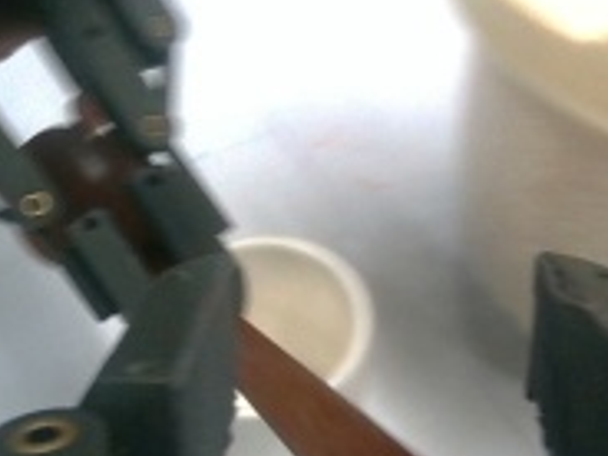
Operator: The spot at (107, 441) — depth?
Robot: 0.068 m
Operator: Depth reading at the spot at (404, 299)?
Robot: 0.292 m
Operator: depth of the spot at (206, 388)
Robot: 0.081 m
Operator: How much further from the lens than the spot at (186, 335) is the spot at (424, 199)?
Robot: 0.254 m
